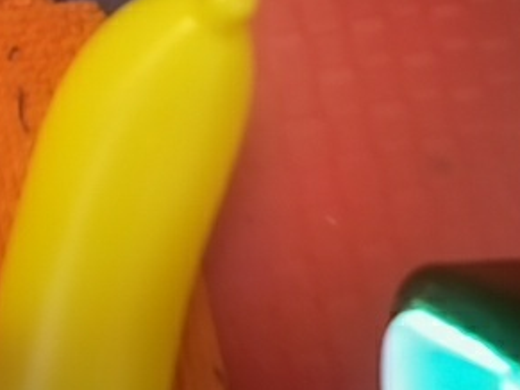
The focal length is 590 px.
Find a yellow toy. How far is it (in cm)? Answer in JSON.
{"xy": [142, 131], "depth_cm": 7.2}
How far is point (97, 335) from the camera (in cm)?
7.3
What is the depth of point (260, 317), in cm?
10.5
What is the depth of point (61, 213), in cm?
7.3
